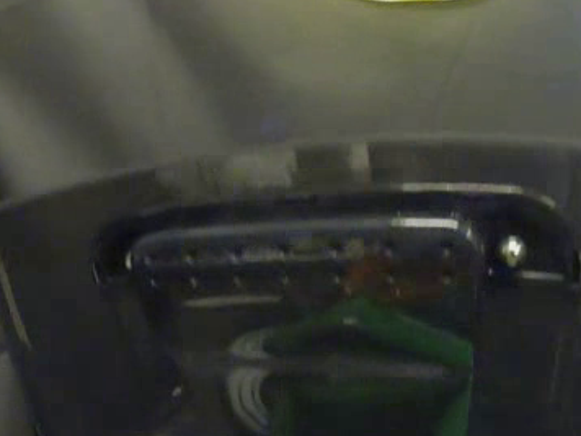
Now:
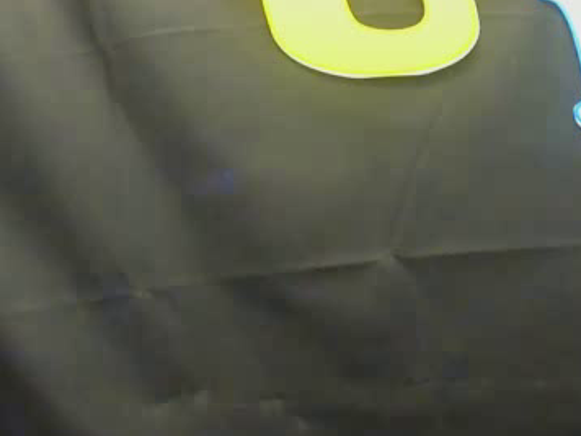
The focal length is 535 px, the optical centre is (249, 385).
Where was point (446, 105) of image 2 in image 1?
[477, 26]
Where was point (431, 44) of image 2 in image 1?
out of view
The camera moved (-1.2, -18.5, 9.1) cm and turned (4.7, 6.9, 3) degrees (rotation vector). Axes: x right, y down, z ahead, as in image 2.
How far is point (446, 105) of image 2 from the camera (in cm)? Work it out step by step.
Match in image 1: (477, 26)
Lens distortion: too large to triangulate
Estimated depth ≈ 45.9 cm
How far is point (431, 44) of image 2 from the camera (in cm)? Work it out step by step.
Match in image 1: out of view, so can't triangulate
Estimated depth ≈ 43.2 cm
